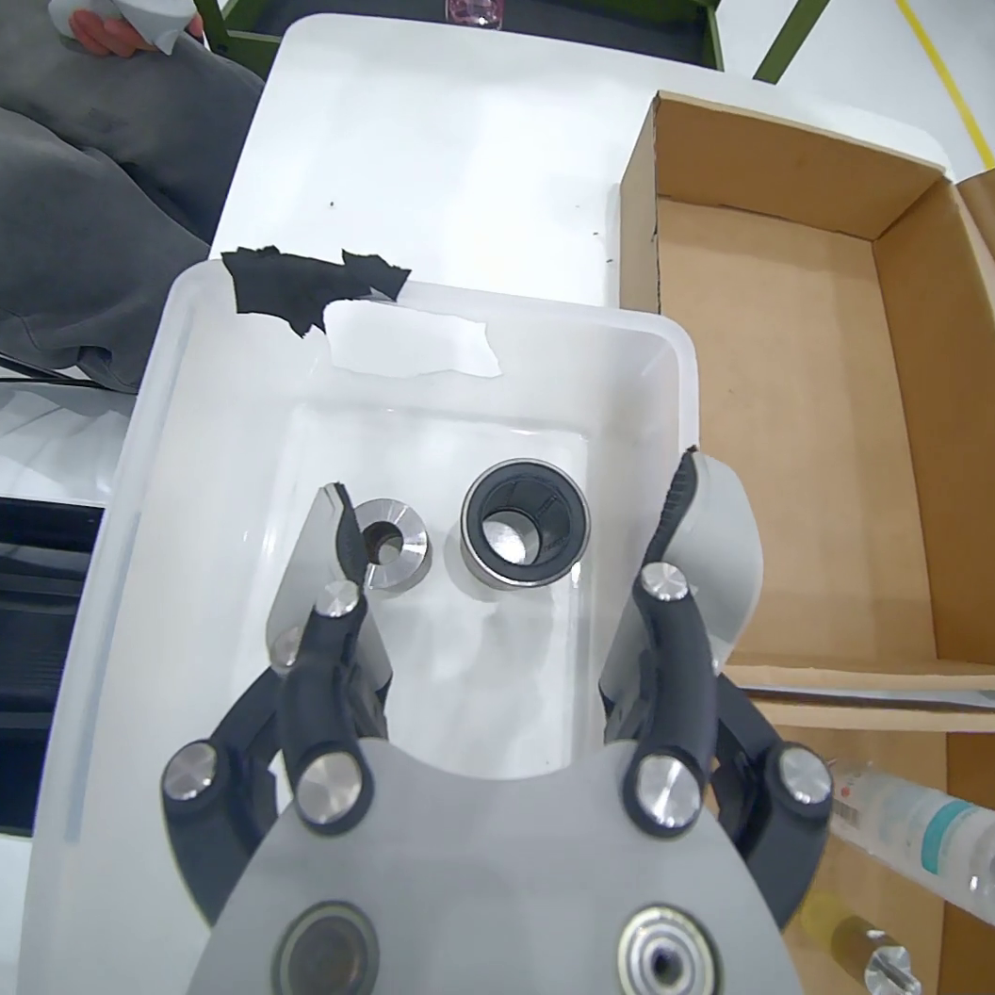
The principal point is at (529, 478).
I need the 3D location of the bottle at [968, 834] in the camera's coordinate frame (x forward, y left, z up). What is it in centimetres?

[15.1, -17.1, -13.4]

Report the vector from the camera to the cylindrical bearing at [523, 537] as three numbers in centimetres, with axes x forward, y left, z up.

[24.1, -0.1, -2.9]

